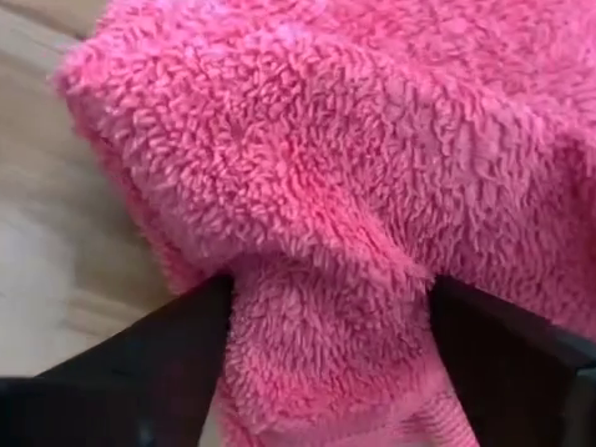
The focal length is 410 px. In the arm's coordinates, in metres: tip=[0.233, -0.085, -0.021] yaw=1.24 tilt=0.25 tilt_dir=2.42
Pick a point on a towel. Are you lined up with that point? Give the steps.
Towel: pixel (323, 335)
Going straight down, the gripper lands at: (332, 292)
Offset right in the image ≈ -0.005 m
Offset up in the image ≈ -0.006 m
Image right, in the arm's axes = (cos(yaw), sin(yaw)) = (cos(1.24), sin(1.24)) = (0.325, 0.946)
Image up, in the arm's axes = (-sin(yaw), cos(yaw)) = (-0.946, 0.325)
Move = offset right × image right + offset up × image up = -0.005 × (0.325, 0.946) + (-0.006) × (-0.946, 0.325) = (0.004, -0.007) m
New position = tip + move = (0.233, -0.085) + (0.004, -0.007) = (0.237, -0.092) m
Length of the move = √(0.004² + (-0.007)²) = 0.008 m
Lined up (within 0.02 m)? 0.008 < 0.02, so yes
